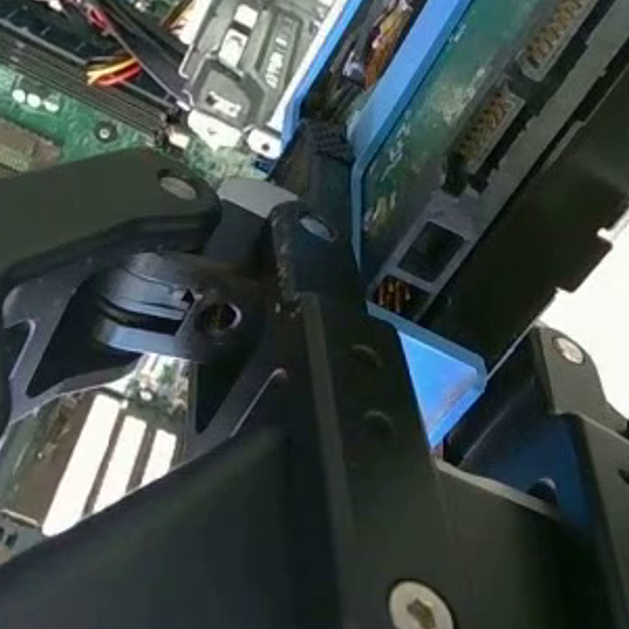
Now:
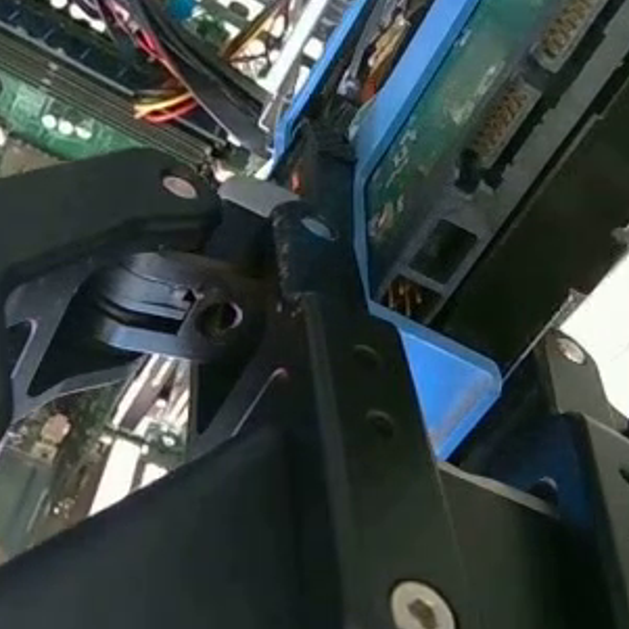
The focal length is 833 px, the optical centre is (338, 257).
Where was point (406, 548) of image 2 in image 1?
on the gripper
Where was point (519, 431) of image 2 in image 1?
on the gripper
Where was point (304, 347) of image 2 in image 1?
on the gripper
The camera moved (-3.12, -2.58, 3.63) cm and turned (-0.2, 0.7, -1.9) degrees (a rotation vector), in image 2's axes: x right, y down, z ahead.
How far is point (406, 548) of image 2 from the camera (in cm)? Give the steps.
Same point in image 1: it moves with the camera, so can't triangulate
Depth ≈ 6.7 cm
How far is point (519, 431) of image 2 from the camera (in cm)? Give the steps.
Same point in image 1: it moves with the camera, so can't triangulate
Depth ≈ 11.2 cm
